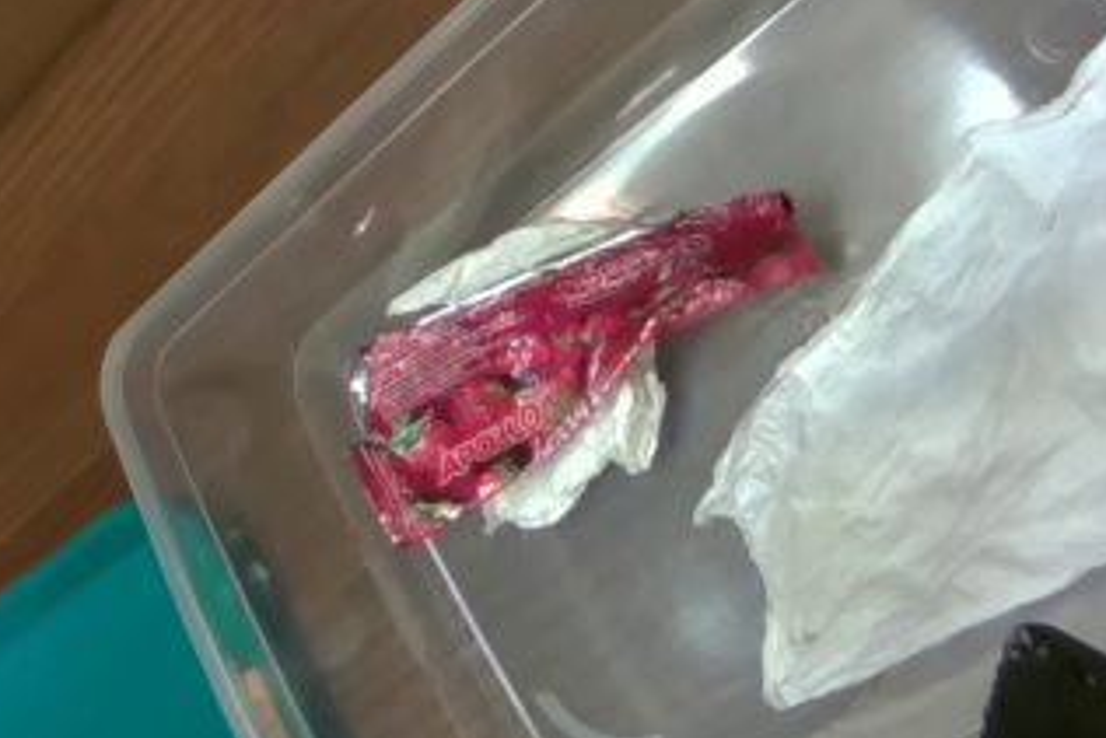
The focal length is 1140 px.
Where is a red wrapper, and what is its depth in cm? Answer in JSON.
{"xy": [484, 379], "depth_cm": 31.5}
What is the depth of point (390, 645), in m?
0.383
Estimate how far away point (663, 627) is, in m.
0.330
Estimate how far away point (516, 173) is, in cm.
36.2
